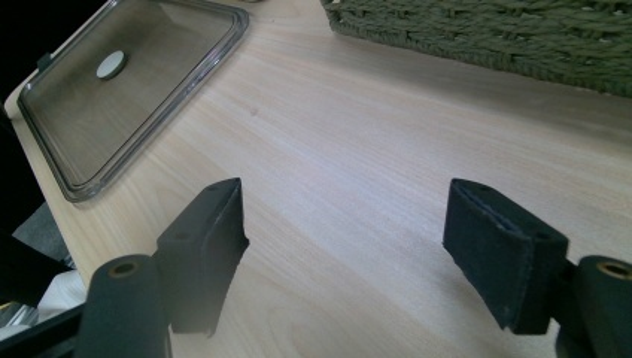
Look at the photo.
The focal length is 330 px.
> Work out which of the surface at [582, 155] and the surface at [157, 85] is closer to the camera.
The surface at [582, 155].
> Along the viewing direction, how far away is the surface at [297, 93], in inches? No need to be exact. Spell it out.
Eight inches.
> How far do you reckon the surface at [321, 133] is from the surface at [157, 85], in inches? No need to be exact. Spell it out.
Seven inches.
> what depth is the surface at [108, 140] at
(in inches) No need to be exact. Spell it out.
Eleven inches.
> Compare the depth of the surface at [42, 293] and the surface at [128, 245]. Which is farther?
The surface at [42, 293].
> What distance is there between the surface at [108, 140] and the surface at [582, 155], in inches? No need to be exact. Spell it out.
Twelve inches.
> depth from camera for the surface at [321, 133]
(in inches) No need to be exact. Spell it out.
Seven inches.
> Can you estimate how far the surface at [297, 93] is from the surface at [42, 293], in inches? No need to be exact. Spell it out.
Nineteen inches.
